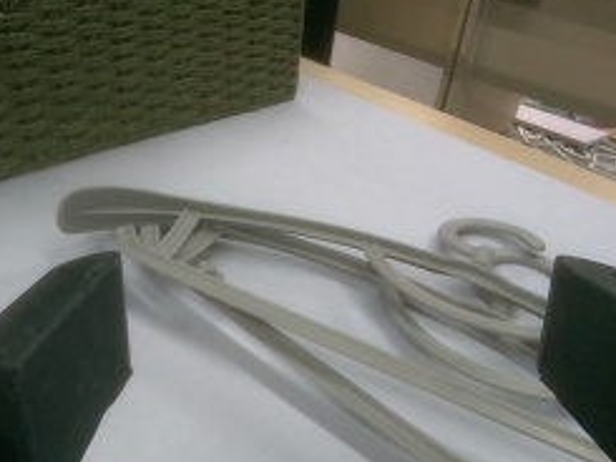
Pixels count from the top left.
more remote of pixel (609, 325) and pixel (516, 440) ... Pixel (516, 440).
closer to camera (pixel (154, 362) vs pixel (121, 13)) ... Pixel (154, 362).
line length pixel (516, 440) to pixel (604, 154) ... 88.2 inches.
pixel (566, 36) vs pixel (473, 397) nearer camera ... Pixel (473, 397).
depth of pixel (604, 154) ... 85.5 inches.
